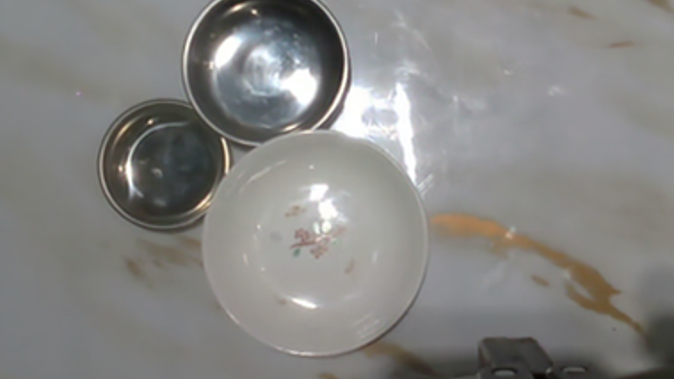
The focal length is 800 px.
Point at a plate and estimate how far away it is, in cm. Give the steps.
Location: (315, 225)
Edges: (203, 243), (427, 243)
Apparent span = 427 - 203 = 224 px
True span ~ 10.4 cm
Depth = focal length * true span / apparent span = 800 * 10.4 / 224 = 37.1 cm
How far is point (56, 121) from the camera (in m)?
0.389
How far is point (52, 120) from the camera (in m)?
0.389
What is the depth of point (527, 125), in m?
0.383
